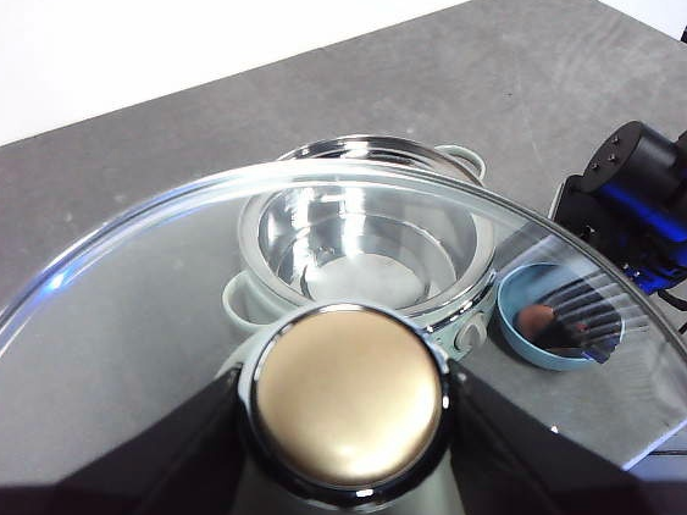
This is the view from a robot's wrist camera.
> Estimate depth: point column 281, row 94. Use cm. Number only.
87.4
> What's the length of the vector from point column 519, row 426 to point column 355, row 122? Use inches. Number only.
30.0
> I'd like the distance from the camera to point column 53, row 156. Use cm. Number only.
78.2
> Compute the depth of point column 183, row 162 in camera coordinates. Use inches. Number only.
30.3
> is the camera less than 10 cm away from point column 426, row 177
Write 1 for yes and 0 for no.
0
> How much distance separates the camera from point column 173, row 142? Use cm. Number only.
79.9
